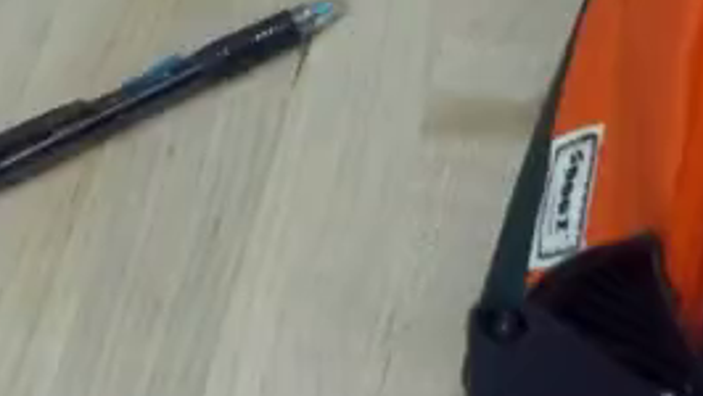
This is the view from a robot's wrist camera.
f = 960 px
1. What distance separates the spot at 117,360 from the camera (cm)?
Close to 29.0 cm.
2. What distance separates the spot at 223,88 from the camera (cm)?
Close to 32.4 cm.
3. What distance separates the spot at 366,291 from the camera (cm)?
Close to 28.6 cm.
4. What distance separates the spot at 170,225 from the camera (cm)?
Close to 30.6 cm.
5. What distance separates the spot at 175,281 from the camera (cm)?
Close to 29.8 cm.
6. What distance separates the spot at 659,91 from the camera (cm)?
Close to 20.3 cm.
